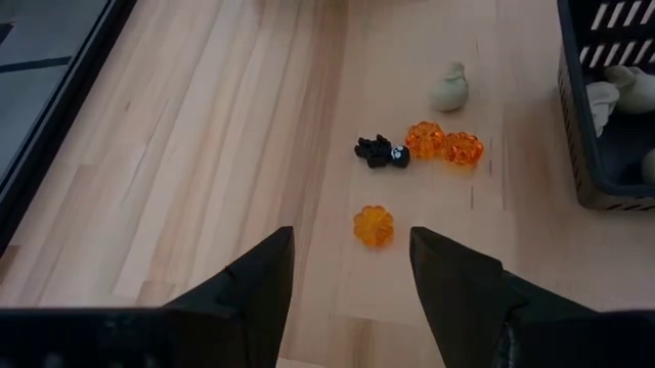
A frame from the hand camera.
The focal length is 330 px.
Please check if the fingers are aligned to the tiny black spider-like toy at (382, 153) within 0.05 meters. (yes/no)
yes
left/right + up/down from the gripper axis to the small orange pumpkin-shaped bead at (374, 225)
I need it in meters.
Go 0.014 meters to the right and 0.028 meters down.
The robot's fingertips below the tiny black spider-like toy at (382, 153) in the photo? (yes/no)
Yes.
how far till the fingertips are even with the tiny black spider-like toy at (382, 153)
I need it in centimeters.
About 10.4 centimeters.
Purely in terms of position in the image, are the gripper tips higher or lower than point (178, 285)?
In the image, the gripper tips appear higher than point (178, 285).
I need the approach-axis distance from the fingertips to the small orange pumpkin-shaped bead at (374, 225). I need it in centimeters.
Approx. 7.1 centimeters.
